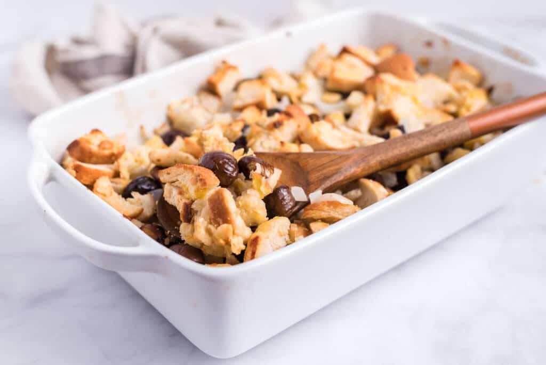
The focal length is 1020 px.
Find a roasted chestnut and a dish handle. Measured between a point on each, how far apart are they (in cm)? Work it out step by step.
Roasted chestnut: at (221, 166), depth ≈ 62.8 cm
Dish handle: at (85, 241), depth ≈ 57.6 cm
Gap in the image plane ≈ 8.6 cm
Depth gap = 62.8 - 57.6 = 5.2 cm
Total distance = sqrt(gap in the image plane^2 + depth gap^2) = sqrt(8.6^2 + 5.2^2) = 10.0 cm
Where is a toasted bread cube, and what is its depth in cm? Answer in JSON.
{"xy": [189, 180], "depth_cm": 61.9}
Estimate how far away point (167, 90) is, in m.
0.787
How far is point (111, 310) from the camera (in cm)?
67.2
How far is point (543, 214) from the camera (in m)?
0.772
